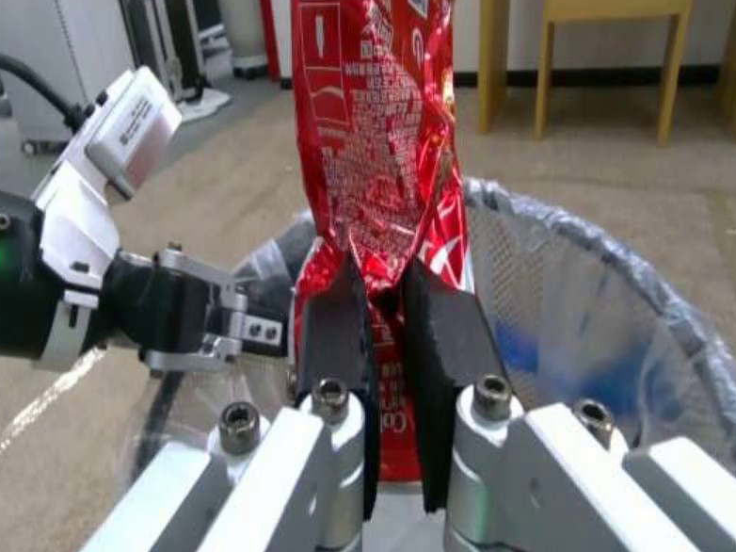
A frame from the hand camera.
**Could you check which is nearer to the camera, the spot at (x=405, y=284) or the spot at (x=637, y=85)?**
the spot at (x=405, y=284)

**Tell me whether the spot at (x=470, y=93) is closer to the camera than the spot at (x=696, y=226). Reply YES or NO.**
NO

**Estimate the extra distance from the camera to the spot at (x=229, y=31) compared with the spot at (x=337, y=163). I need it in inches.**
97.4 inches

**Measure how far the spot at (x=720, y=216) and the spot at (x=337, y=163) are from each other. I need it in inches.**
43.1 inches

